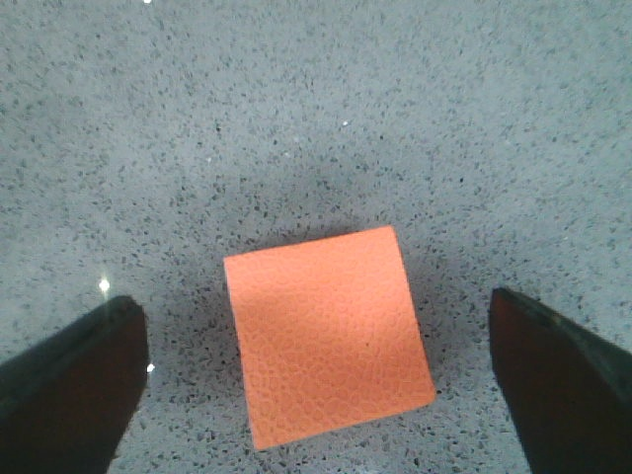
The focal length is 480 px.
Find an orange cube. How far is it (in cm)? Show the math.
Location: (326, 333)
Endpoints: (309, 241), (346, 426)
Size in the image = √((346 - 309)² + (426 - 241)²) = 189 px
True size ≈ 5.8 cm
Depth = focal length × true size / size in the image = 480 × 5.8 / 189 = 14.7 cm
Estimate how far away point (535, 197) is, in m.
0.244
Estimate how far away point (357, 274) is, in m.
0.161
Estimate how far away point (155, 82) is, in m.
0.247
